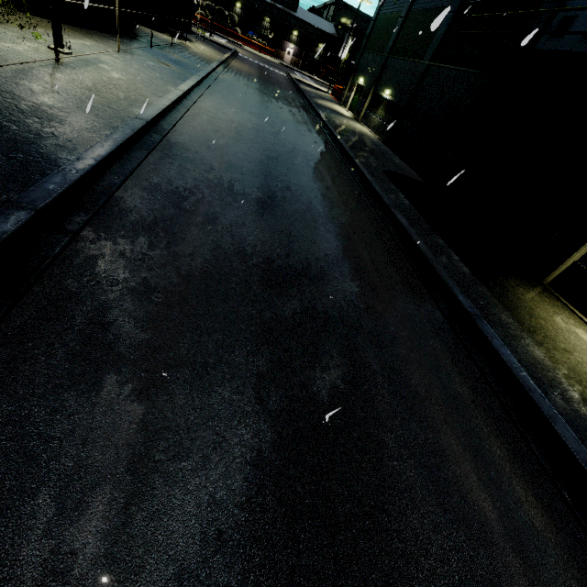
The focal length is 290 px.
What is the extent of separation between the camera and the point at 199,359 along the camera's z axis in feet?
10.9

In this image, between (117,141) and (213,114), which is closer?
(117,141)

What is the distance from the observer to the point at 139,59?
13.8 meters

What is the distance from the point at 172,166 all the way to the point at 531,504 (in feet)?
27.8

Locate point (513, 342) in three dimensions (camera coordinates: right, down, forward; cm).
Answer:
(500, 112, 668)

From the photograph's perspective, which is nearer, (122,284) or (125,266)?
(122,284)

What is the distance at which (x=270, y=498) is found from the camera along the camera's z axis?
2578 mm

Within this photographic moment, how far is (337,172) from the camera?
11555mm

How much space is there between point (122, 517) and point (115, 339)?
65.4 inches

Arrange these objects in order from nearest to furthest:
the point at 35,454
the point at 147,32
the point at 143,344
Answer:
1. the point at 35,454
2. the point at 143,344
3. the point at 147,32

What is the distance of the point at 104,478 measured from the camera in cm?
228

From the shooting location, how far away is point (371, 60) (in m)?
28.1

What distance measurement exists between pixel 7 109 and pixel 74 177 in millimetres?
3632

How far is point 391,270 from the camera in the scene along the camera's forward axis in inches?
268

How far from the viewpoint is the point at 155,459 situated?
2.49 metres

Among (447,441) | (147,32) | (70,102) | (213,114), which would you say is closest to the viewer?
(447,441)

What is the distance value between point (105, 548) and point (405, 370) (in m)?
3.89

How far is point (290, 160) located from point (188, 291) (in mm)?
8033

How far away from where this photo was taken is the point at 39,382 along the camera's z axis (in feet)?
8.55

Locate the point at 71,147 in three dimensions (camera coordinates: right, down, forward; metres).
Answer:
(-4.70, -3.09, 6.20)

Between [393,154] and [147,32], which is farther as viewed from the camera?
[147,32]

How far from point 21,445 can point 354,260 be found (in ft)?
18.9

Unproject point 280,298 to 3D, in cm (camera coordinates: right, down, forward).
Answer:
(-21, 8, 464)
